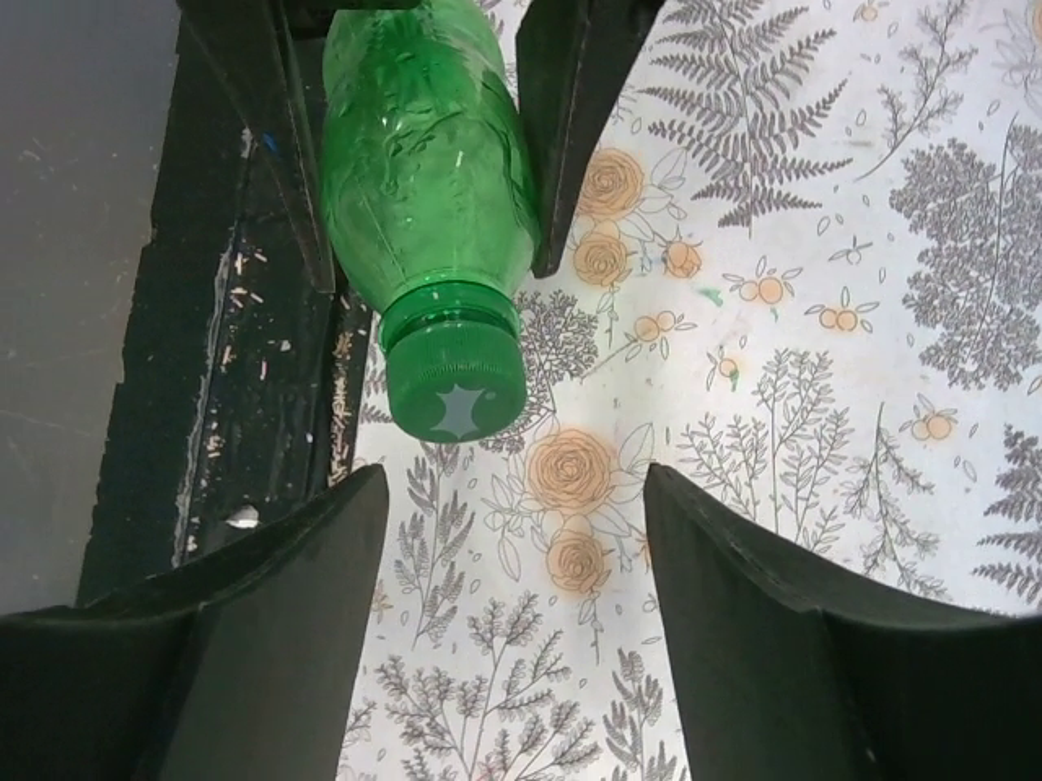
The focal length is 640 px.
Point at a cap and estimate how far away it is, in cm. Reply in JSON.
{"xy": [458, 370], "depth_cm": 12.6}
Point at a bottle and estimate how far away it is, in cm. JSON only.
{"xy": [429, 187], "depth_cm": 14.6}
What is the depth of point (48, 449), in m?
0.35
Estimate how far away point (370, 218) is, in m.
0.15
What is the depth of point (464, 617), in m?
0.30
